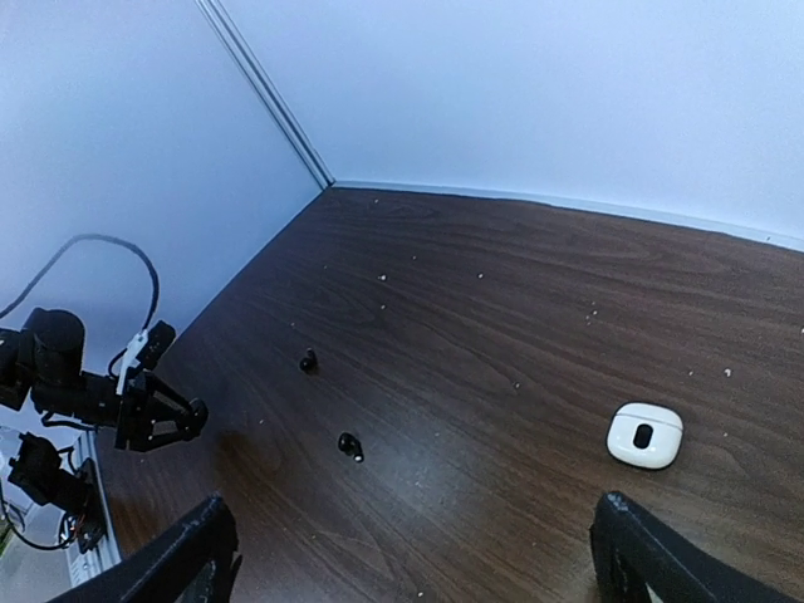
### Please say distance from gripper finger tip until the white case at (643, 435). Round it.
About 9 in.

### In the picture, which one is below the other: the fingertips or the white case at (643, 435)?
The fingertips.

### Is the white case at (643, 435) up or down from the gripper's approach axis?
Down.

